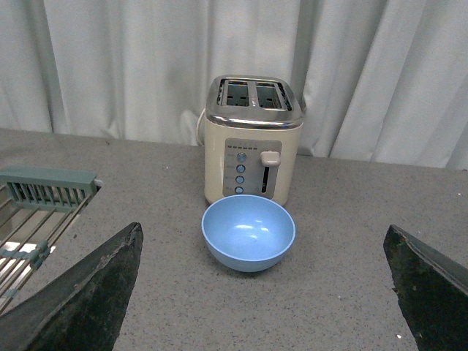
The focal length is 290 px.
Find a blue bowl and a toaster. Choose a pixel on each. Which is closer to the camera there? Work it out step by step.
Blue bowl: pixel (249, 232), depth ≈ 47.7 cm
Toaster: pixel (262, 115), depth ≈ 42.7 cm
Compare the depths: 42.7 < 47.7
Closer: toaster
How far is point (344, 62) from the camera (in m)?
0.598
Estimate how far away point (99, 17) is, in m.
0.602
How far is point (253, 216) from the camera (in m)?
0.480
